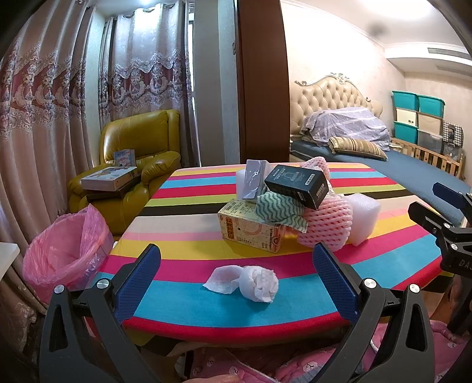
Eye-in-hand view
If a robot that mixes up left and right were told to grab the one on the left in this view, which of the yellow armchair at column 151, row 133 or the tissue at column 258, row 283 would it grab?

The tissue.

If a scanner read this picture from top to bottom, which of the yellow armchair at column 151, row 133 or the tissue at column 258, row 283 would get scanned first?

The yellow armchair.

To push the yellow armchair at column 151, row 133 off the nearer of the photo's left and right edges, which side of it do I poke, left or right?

Right.

